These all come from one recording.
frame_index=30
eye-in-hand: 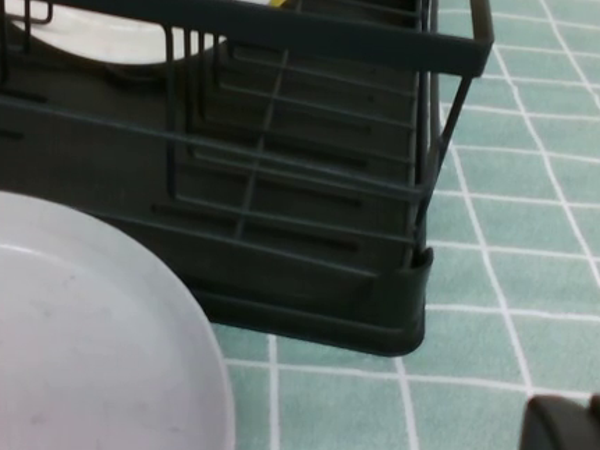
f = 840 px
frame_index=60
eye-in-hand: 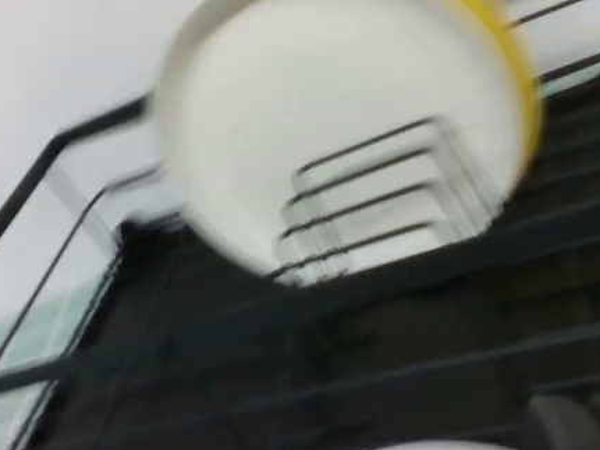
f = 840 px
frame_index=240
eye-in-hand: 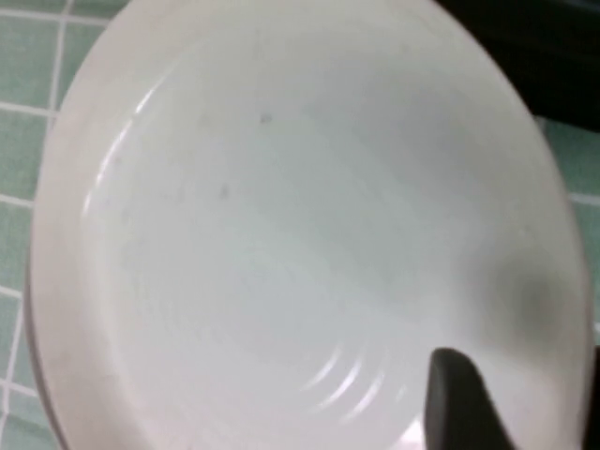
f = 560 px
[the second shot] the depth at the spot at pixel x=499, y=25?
Roughly 16.3 inches.
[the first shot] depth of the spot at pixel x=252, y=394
Approximately 11.6 inches.
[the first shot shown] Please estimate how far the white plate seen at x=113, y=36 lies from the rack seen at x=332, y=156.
Approximately 5.2 inches.
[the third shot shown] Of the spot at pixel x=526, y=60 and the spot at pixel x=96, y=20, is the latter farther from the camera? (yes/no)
yes
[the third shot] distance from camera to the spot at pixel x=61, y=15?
10.1 inches or so.
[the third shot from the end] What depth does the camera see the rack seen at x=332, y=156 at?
About 15.6 inches from the camera.
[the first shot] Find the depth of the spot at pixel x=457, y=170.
Its depth is about 16.2 inches.
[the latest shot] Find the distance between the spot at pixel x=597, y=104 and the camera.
The spot at pixel x=597, y=104 sits about 7.4 inches away.
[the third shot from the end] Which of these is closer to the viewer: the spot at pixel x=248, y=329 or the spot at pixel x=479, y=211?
Should be the spot at pixel x=248, y=329.
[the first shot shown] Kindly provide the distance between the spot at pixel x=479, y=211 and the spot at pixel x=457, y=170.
About 1.2 inches, straight-line.
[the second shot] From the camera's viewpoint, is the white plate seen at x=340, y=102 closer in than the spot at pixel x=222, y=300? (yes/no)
yes
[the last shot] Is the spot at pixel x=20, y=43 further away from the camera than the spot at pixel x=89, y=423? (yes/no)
yes
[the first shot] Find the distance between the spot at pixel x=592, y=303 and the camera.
I'd say 14.1 inches.
